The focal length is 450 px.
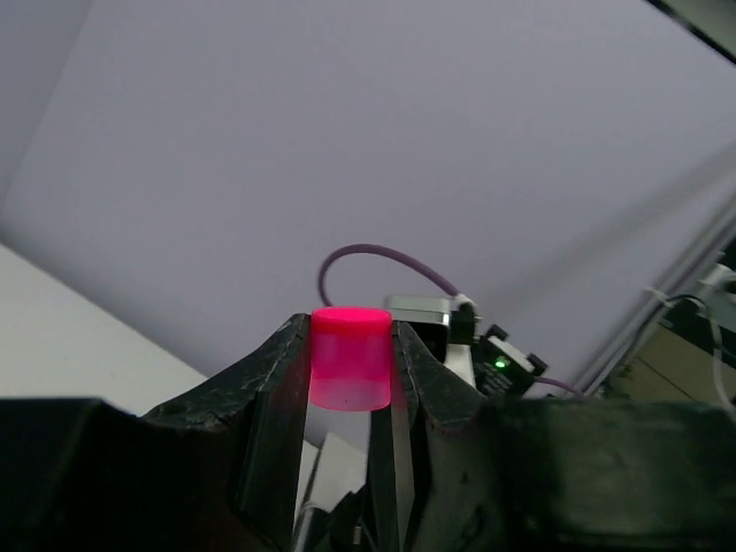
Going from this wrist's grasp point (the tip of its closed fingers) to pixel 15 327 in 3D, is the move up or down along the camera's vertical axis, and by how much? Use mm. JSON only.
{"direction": "down", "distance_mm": 49}

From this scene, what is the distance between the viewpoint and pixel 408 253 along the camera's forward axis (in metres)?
0.745

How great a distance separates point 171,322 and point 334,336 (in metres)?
0.763

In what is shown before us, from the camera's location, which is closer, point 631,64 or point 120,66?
point 631,64

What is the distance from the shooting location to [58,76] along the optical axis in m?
0.723

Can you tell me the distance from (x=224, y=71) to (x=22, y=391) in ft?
1.736

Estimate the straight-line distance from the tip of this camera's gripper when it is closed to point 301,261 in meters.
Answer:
0.627

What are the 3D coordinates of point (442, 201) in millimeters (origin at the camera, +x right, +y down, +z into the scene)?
(118, -125, 721)

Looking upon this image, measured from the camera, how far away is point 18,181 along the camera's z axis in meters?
0.771

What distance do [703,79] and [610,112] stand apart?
133mm

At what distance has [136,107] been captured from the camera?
0.730 m

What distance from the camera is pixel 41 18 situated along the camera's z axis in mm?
644

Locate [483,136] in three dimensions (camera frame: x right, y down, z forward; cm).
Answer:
(17.8, -22.1, 69.3)

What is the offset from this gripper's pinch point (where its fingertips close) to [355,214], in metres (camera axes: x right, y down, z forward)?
(-0.014, -0.124, 0.590)

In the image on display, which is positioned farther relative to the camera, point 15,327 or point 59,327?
point 59,327

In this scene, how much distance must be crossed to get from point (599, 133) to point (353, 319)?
687 millimetres

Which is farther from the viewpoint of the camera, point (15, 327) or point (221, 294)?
point (221, 294)

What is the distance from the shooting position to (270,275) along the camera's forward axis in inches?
30.52

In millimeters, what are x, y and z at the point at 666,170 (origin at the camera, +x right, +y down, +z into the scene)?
(454, -166, 680)

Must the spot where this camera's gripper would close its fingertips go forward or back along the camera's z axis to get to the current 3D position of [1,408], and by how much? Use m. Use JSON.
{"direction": "back", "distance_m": 0.115}

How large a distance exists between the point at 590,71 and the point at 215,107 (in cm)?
57.7

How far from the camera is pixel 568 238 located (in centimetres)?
71.6

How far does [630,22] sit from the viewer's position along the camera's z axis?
2.101 ft

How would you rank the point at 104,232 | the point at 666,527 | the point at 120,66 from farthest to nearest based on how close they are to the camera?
the point at 104,232 > the point at 120,66 > the point at 666,527

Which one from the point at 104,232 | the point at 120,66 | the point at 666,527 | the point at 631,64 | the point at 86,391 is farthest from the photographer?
the point at 104,232

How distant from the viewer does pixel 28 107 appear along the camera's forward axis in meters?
0.711

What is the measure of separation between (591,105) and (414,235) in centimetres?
32.7
